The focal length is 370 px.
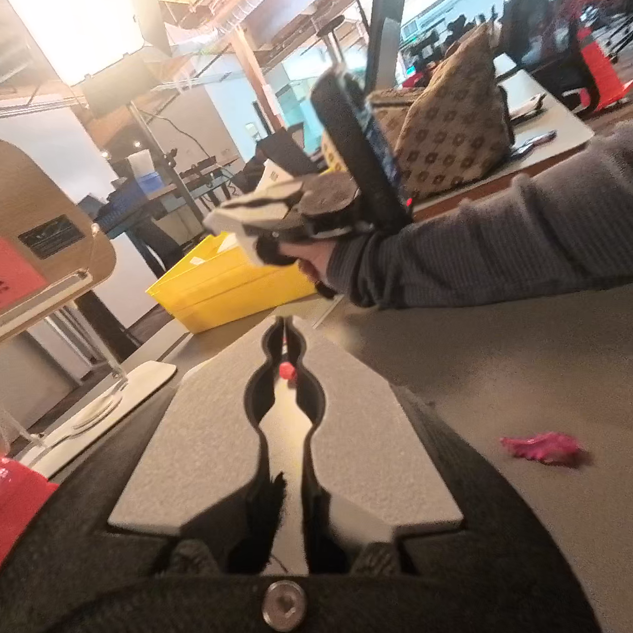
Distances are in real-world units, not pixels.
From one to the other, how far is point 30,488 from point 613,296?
318mm

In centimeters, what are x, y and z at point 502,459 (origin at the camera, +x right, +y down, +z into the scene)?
(8.4, 6.7, 16.8)

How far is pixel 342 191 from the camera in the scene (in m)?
0.323

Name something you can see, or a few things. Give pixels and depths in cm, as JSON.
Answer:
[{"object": "yellow bin", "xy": [231, 288], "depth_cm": 52.1}, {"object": "crumpled pink scrap", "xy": [543, 448], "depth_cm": 16.2}]

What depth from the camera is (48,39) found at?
75.2 cm

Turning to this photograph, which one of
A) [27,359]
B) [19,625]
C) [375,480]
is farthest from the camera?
[27,359]

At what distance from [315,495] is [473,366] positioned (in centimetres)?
18.7

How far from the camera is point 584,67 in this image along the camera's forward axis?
164.3cm

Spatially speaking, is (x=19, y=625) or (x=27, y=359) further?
(x=27, y=359)

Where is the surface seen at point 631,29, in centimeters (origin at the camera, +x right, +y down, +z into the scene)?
(319.4, -288.7, 439.6)

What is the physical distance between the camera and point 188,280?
528 mm

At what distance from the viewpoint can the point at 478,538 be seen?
0.061 meters

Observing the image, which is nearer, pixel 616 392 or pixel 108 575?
pixel 108 575

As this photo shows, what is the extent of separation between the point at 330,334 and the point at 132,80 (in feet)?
3.020

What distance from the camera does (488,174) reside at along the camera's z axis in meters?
0.547

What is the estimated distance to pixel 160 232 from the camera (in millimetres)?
2864

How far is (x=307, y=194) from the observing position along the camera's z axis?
338 mm
